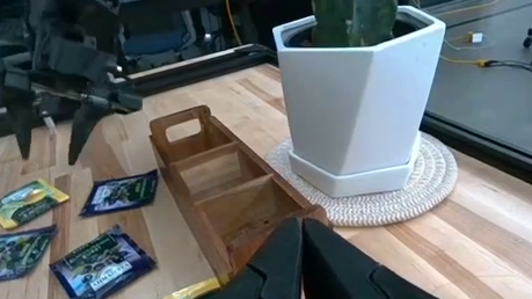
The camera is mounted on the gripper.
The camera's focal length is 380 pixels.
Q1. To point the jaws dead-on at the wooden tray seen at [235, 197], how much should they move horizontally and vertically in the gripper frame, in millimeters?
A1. It's 40mm to the left and 73mm down.

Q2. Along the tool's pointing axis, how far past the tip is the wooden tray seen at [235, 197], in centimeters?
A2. Around 18.2cm to go.

